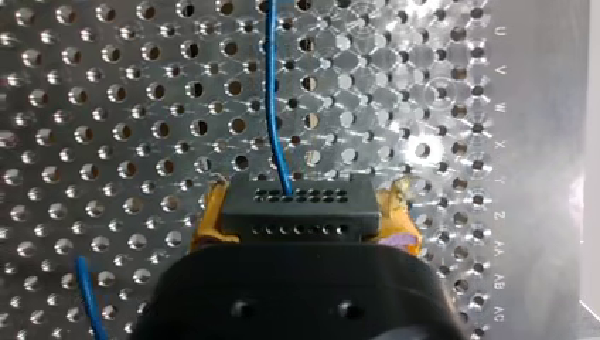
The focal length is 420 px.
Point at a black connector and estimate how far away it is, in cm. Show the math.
Pixel: (283, 221)
Edge pixels: (221, 208), (378, 208)
Span in pixels = 378 - 221 = 157 px
Real span ≈ 4.2 cm
Distance from the camera = focal length × real span / span in pixels = 420 × 4.2 / 157 = 11.2 cm
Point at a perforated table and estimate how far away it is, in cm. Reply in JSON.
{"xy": [106, 106], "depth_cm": 22.2}
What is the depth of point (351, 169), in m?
0.234
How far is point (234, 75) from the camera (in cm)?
22.3
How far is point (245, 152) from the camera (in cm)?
23.0
